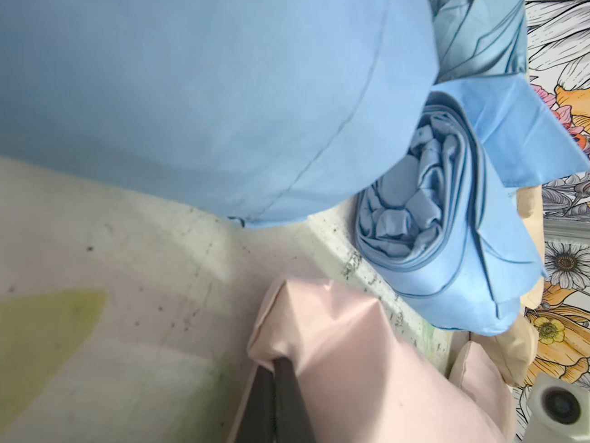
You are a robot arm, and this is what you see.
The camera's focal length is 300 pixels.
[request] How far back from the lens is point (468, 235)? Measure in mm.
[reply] 129mm
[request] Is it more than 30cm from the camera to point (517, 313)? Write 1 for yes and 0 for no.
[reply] 0
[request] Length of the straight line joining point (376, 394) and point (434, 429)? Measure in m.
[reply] 0.040m
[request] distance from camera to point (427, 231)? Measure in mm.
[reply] 114mm
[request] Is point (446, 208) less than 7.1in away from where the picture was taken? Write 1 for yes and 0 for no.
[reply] 1
